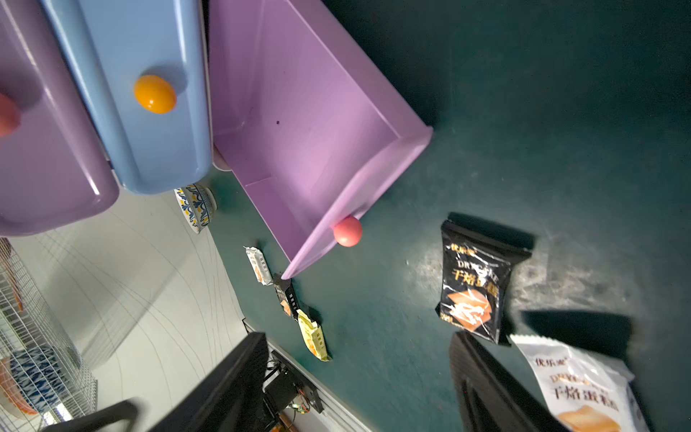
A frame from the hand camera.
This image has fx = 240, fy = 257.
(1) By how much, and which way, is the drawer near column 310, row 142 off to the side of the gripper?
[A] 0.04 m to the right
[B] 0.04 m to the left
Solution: [B]
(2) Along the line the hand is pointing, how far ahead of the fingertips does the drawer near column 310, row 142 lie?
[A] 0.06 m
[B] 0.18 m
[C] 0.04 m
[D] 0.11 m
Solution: [B]
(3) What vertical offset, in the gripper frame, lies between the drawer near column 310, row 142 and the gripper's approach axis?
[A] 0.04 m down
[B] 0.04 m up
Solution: [B]
